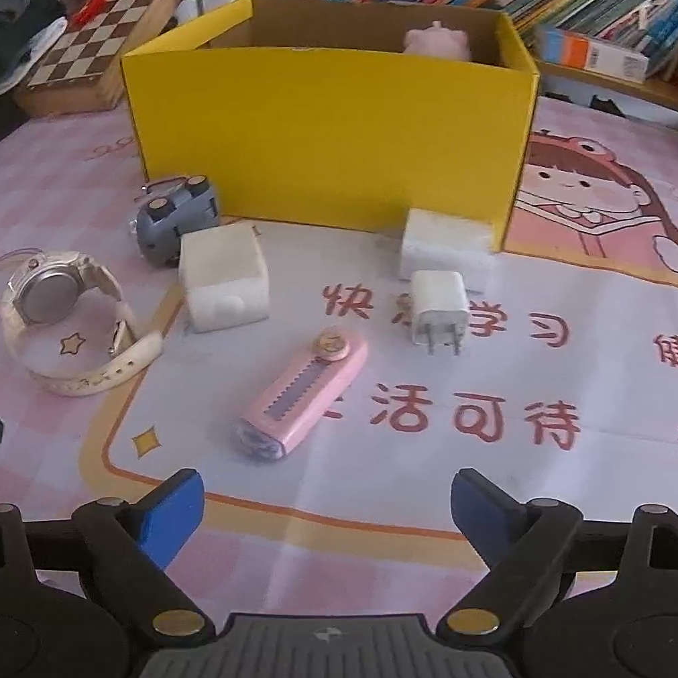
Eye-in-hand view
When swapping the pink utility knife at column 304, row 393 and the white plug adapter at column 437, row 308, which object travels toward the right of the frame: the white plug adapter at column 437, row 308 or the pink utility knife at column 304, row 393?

The pink utility knife.

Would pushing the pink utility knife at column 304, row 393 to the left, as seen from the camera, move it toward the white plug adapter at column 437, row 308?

No.

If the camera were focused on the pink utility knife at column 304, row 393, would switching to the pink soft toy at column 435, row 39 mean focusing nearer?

No.

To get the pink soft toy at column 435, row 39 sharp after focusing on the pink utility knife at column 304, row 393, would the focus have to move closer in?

No.

